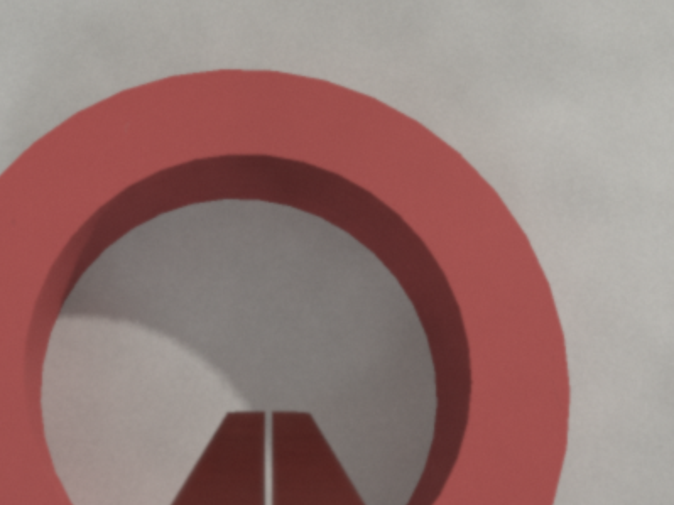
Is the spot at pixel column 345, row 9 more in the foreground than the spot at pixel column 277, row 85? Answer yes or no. no
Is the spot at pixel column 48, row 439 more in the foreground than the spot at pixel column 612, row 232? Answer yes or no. yes
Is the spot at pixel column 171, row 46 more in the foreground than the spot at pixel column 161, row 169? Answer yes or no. no
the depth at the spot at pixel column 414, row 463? 7.6 inches
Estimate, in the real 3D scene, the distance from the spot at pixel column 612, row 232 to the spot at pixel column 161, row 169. 3.8 inches
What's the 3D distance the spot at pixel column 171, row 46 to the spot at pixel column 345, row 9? 1.6 inches
